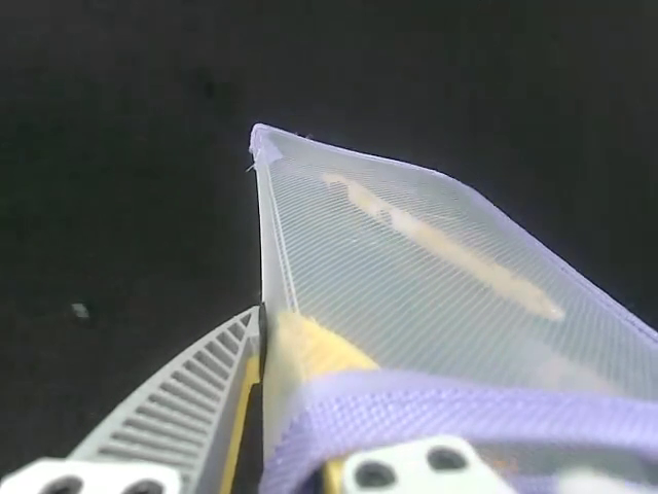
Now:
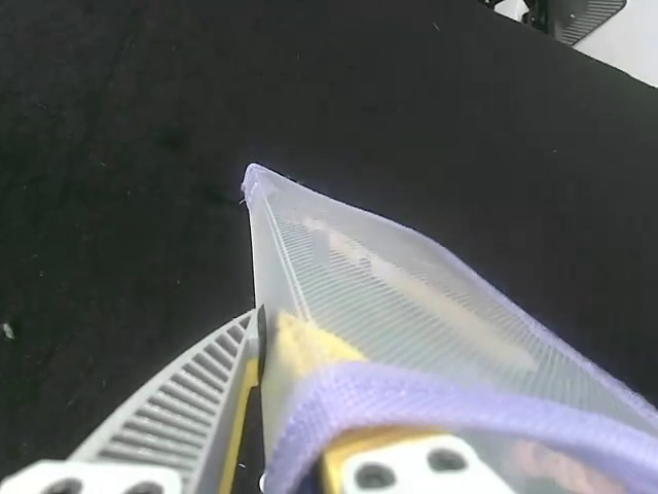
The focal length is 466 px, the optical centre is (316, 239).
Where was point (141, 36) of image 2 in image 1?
out of view
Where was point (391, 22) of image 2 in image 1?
out of view
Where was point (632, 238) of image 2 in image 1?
out of view
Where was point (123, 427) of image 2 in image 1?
on the gripper
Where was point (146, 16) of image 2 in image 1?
out of view
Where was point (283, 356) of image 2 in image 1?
moved
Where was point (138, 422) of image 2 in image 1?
on the gripper
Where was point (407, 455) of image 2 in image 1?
on the gripper
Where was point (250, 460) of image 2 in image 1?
hidden
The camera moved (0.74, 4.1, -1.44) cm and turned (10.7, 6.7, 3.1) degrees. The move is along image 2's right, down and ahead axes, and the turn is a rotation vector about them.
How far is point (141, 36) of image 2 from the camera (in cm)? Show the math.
In image 1: out of view, so can't triangulate
Estimated depth ≈ 28.9 cm
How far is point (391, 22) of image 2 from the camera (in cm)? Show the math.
In image 1: out of view, so can't triangulate
Estimated depth ≈ 34.3 cm
